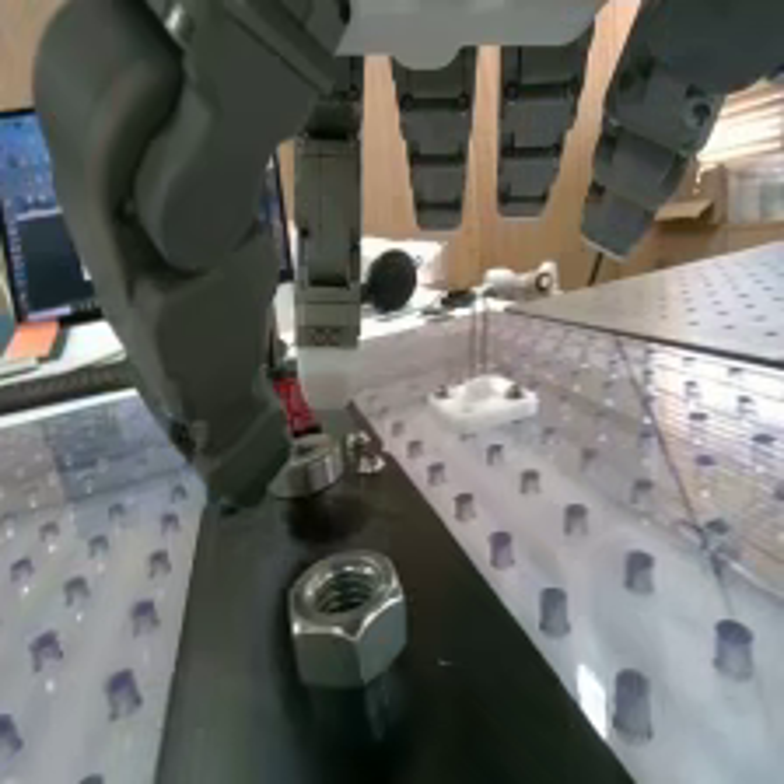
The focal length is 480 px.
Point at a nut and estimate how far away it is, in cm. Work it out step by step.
Location: (337, 617)
Opposite edges: (292, 619), (404, 619)
Size in pixels = 404 − 292 = 112 px
Actual size ≈ 1.9 cm
Depth = focal length × actual size / size in pixels = 480 × 1.9 / 112 = 8.1 cm
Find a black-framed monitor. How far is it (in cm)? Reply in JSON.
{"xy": [47, 278], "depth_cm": 93.1}
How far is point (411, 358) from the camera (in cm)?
34.0
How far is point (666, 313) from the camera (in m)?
0.34
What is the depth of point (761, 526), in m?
0.12
